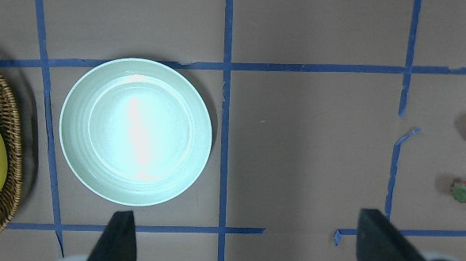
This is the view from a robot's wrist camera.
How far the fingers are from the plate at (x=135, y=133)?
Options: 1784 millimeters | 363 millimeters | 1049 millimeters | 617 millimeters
363 millimeters
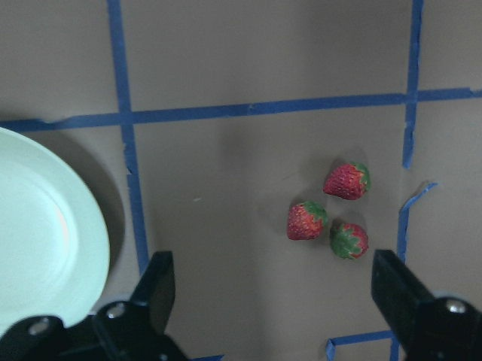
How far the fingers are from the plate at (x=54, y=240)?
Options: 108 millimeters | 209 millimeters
209 millimeters
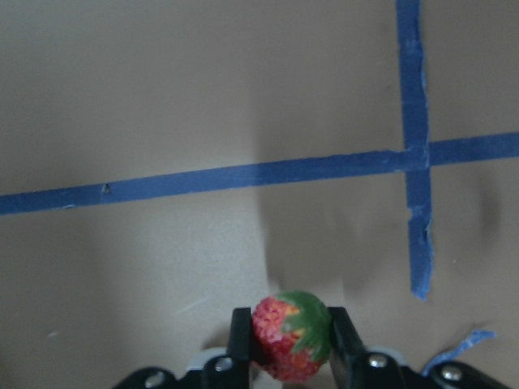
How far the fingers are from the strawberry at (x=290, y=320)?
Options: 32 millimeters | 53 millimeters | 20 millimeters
20 millimeters
